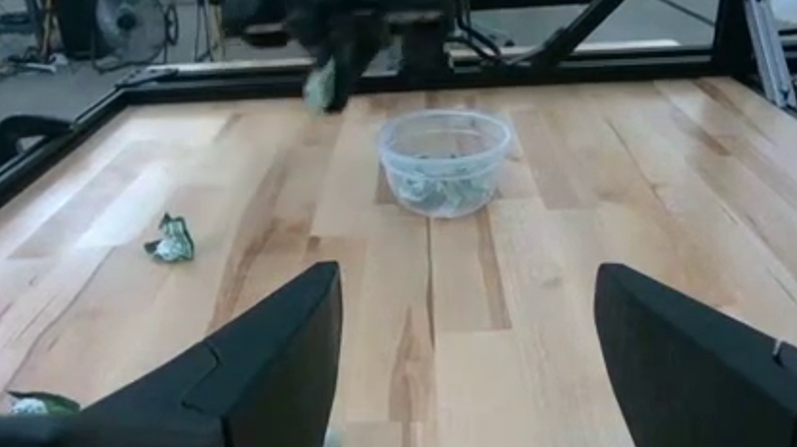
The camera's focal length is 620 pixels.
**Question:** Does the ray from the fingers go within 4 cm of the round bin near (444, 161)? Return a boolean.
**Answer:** false

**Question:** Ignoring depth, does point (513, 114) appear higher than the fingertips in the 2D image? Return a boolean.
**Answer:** true

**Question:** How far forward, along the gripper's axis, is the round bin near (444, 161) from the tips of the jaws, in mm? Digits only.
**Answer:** 322

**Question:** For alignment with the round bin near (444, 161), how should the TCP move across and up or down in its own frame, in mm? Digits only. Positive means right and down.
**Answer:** (10, 81)

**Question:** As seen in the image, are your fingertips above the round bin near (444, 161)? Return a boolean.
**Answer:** false

